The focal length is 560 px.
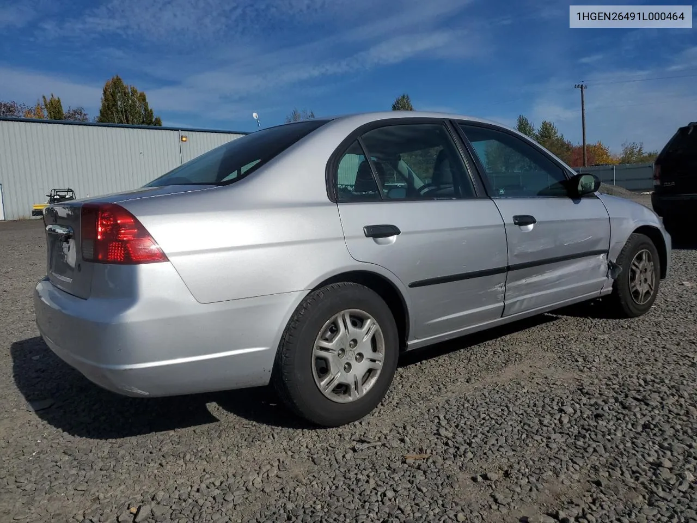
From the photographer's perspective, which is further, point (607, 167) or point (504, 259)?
point (607, 167)

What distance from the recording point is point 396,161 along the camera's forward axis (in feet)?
10.8

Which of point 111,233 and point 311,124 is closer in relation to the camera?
point 111,233

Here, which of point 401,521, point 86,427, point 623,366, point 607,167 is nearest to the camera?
point 401,521

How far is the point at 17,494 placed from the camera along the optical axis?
229 centimetres

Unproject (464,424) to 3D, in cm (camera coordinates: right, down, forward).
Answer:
(57, 80, 277)

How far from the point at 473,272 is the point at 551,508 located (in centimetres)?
145

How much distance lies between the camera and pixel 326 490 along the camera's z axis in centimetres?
225

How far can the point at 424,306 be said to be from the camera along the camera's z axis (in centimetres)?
308

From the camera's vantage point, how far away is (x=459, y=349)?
399 centimetres

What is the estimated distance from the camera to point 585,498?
2.12 metres

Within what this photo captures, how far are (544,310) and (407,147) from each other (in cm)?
149

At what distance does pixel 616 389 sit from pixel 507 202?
126cm

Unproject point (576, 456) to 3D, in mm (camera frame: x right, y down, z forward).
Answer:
(981, 840, 2416)

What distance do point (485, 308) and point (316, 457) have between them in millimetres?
1448

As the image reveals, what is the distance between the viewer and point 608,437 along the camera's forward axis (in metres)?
2.57

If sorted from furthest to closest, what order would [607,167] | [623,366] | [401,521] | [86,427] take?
[607,167], [623,366], [86,427], [401,521]

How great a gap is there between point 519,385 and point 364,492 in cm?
139

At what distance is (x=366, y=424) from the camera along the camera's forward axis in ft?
9.32

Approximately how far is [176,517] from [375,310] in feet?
4.25

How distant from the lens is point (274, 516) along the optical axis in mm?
2092

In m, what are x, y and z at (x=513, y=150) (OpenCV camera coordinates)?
(1.16, -0.78, 3.94)
